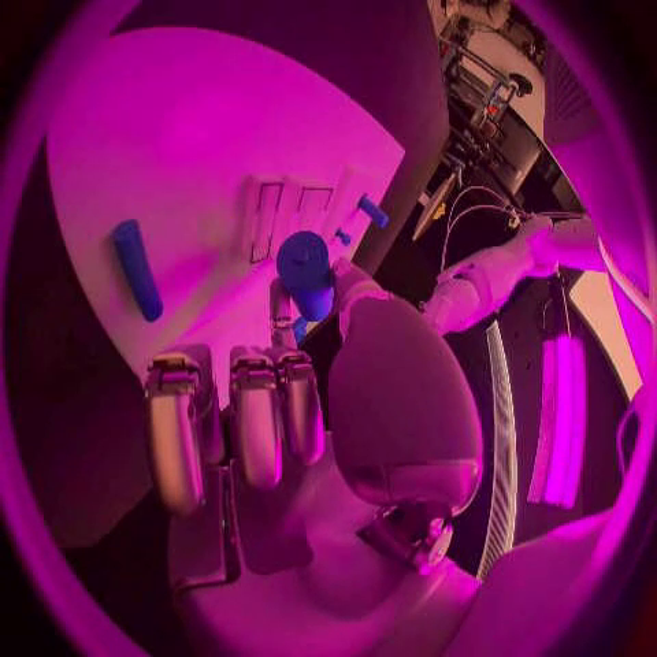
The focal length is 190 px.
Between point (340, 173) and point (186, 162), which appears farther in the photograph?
point (340, 173)

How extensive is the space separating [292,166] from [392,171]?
0.225m

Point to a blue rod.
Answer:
[136, 268]

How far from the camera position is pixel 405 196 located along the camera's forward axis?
421 mm

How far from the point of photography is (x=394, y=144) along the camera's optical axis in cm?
20.9

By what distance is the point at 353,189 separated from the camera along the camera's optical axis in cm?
21.2

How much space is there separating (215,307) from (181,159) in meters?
0.108

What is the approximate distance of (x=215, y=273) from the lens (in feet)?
0.427

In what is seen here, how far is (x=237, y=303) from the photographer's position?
0.578ft

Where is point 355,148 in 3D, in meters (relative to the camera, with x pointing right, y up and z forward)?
(0.033, 0.153, 0.161)

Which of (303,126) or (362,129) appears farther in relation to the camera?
(362,129)

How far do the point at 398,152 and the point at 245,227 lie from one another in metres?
0.266

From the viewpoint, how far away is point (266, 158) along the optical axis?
0.102m

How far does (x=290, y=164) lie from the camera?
121 mm

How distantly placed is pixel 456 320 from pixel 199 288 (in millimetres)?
392

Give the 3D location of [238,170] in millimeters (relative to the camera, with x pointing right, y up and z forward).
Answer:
(-55, 80, 94)

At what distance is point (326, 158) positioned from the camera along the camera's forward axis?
143 millimetres
